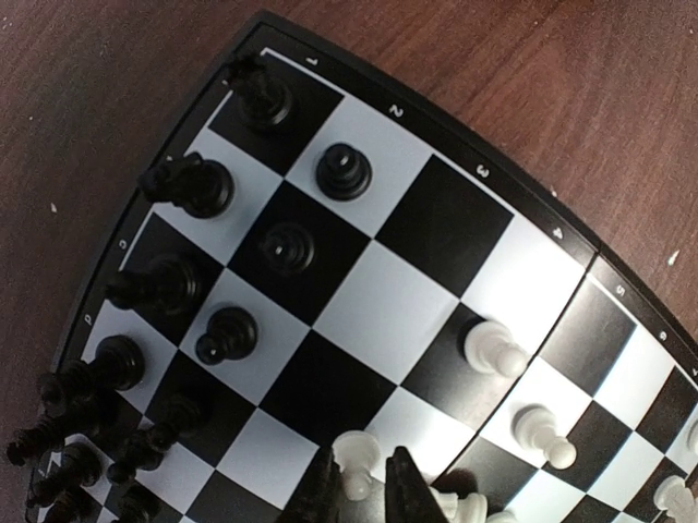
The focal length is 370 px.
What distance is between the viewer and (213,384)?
4.22 inches

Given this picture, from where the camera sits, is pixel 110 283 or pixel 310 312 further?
pixel 310 312

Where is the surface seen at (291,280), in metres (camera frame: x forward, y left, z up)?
(0.106, 0.020, -0.003)

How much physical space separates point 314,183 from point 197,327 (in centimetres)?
5.7

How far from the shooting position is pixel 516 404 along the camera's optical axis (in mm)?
107

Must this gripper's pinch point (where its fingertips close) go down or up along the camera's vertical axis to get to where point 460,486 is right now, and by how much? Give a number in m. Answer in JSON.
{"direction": "down", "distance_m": 0.021}

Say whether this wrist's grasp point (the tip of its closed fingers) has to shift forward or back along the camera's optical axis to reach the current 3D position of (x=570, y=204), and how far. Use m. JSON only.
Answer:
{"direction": "forward", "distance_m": 0.027}

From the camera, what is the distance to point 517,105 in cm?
11.9

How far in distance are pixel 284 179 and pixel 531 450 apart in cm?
12.0

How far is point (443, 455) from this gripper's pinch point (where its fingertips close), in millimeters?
31

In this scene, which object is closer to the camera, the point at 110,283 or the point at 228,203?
the point at 110,283

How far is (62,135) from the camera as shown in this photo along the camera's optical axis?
12.0 cm

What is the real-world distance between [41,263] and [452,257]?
17.0cm

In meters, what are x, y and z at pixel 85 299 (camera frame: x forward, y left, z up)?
(0.106, 0.098, -0.010)

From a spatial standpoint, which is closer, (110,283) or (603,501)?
(110,283)

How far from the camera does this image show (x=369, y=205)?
4.12 inches

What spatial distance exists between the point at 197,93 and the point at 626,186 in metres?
0.16

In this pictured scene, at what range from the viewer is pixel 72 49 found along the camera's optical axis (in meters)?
0.12

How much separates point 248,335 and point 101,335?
59mm

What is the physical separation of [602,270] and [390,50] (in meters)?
0.11

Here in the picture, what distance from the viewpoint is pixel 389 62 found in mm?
118

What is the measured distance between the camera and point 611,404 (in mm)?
108

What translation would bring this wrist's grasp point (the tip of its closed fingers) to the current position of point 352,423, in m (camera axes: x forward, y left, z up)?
(0.015, 0.003, 0.006)

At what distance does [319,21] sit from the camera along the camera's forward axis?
0.384ft

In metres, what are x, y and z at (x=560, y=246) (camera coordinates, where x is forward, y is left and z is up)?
(0.105, -0.064, 0.008)
